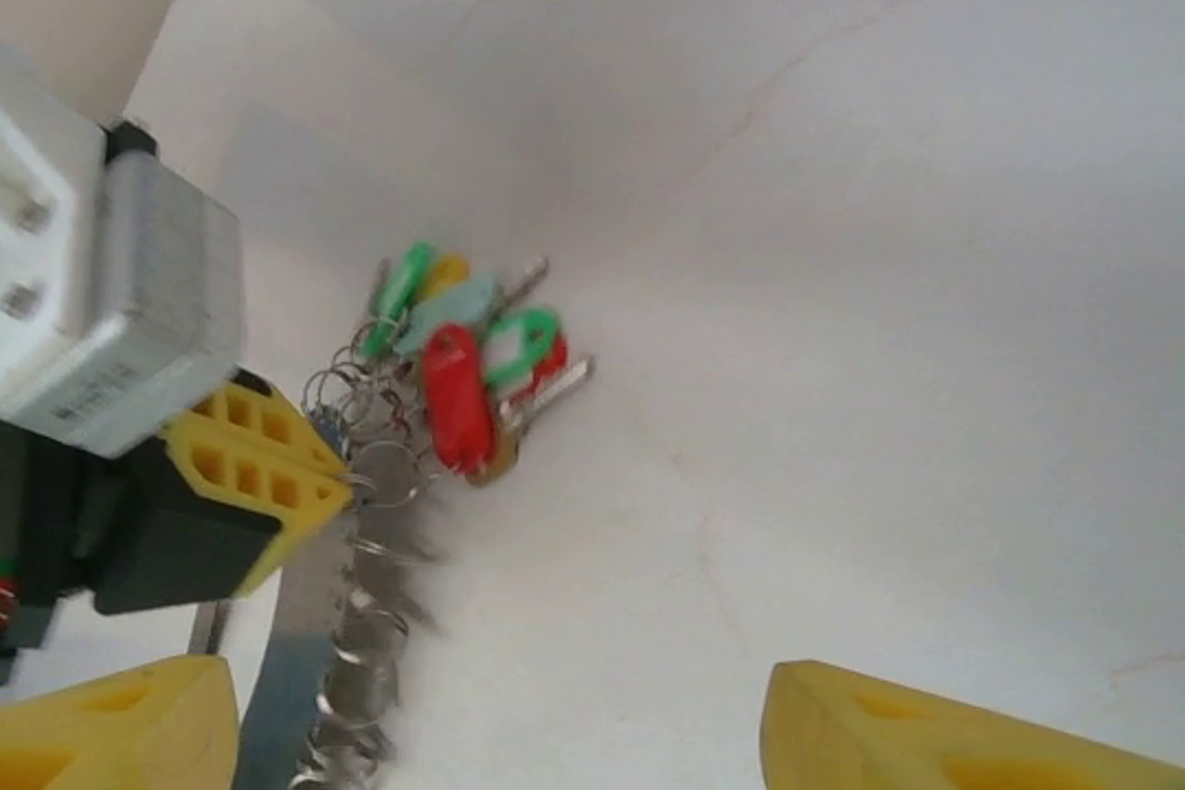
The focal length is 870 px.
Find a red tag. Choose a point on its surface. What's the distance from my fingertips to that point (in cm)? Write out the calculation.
Where the fingertips would meet: pixel (499, 699), depth ≈ 9.4 cm
Red tag: pixel (459, 413), depth ≈ 26.2 cm
Ahead = object depth - fingertip depth = 26.2 - 9.4 = 16.8 cm
Right of the fingertips ≈ -1.0 cm
Down from the fingertips ≈ -2.7 cm
Distance = sqrt(ahead^2 + right^2 + down^2) = sqrt(16.8^2 + (-1.0)^2 + (-2.7)^2) = 17.0 cm
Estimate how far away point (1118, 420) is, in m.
0.158
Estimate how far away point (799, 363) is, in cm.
20.5
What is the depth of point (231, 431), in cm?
22.0
